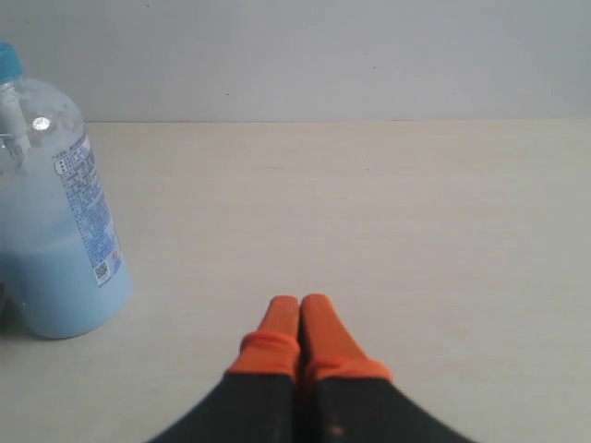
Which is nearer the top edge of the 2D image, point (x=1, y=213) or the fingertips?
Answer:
point (x=1, y=213)
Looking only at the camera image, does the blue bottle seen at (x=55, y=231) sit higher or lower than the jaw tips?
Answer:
higher
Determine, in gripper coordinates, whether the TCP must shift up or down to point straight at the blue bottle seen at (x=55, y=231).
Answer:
down
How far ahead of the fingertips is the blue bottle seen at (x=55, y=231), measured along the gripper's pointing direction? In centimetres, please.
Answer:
18.7 cm
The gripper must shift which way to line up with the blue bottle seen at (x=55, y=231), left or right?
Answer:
left
